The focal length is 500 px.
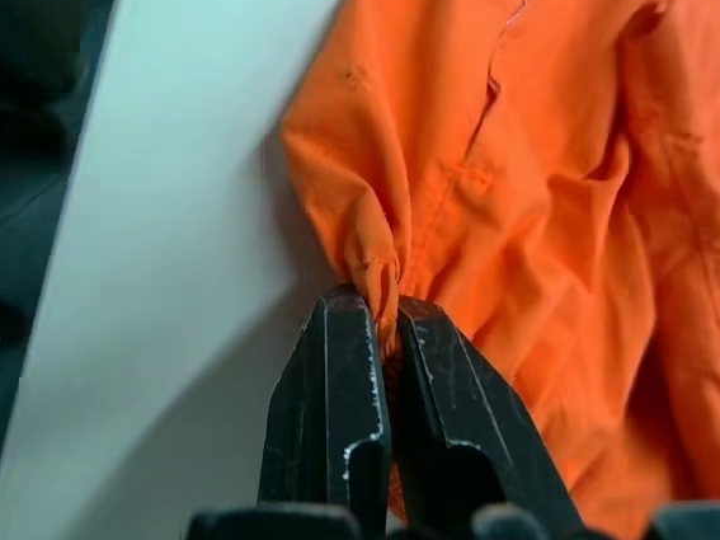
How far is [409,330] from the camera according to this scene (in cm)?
7.7

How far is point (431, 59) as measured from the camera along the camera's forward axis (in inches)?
4.41

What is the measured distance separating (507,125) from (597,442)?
0.08 meters

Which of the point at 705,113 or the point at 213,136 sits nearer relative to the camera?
the point at 213,136

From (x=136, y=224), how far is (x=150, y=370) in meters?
0.03

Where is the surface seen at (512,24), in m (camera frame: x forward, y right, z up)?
(0.126, 0.038, 0.061)

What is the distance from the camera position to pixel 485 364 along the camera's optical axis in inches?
2.86

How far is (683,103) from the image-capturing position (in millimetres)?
145

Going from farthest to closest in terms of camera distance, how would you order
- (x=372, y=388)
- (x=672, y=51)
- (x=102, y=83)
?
(x=672, y=51)
(x=102, y=83)
(x=372, y=388)

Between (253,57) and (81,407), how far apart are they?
3.31 inches

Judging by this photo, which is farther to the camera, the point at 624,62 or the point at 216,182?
the point at 624,62

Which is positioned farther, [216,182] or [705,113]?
[705,113]

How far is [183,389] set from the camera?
4.17 inches

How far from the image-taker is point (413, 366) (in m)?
0.07

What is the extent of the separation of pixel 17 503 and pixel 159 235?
0.194 feet

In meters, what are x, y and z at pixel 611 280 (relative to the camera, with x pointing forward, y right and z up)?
(0.143, 0.071, -0.003)

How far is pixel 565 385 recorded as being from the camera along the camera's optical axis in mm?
122

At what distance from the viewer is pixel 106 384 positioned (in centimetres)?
10.0

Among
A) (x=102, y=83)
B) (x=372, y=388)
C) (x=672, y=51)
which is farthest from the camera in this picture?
(x=672, y=51)

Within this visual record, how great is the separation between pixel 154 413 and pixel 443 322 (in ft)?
0.22

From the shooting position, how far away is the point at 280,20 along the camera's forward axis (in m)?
0.12

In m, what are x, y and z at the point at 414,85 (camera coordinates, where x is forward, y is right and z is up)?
(0.112, 0.012, 0.041)

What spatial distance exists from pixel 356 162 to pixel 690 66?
11.2 cm
